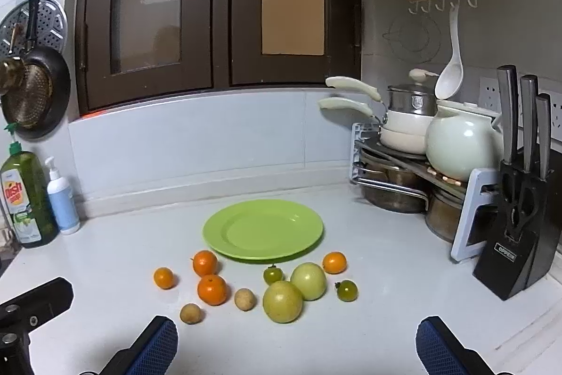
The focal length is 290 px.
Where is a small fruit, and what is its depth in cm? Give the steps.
Position in the image: (281, 301)
Edges: (268, 287), (297, 317)
Apparent size = √((297 - 268)² + (317 - 287)²) = 42 px
True size ≈ 5.1 cm
Distance = focal length · true size / apparent size = 290 · 5.1 / 42 = 35.2 cm
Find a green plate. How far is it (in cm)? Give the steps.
Position in the image: (265, 229)
Edges: (203, 230), (322, 230)
Apparent size = 322 - 203 = 119 px
True size ≈ 22.2 cm
Distance = focal length · true size / apparent size = 290 · 22.2 / 119 = 54.1 cm
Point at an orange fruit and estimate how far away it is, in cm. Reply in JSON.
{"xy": [213, 288], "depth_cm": 36.6}
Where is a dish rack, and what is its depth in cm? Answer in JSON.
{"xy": [480, 193], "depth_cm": 39.5}
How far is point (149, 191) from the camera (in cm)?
64.3
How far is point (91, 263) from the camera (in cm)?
44.9
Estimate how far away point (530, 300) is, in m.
0.360
